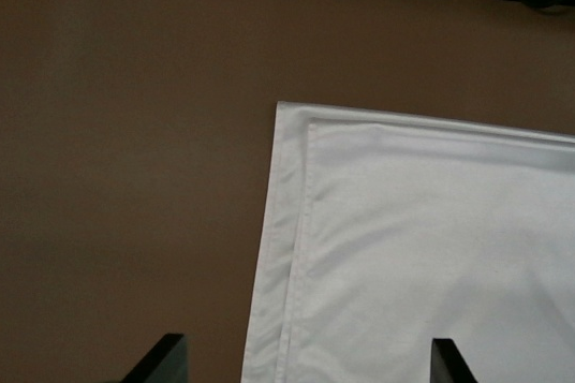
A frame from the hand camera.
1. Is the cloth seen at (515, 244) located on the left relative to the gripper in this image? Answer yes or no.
no
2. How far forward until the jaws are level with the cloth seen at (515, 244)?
13.1 in
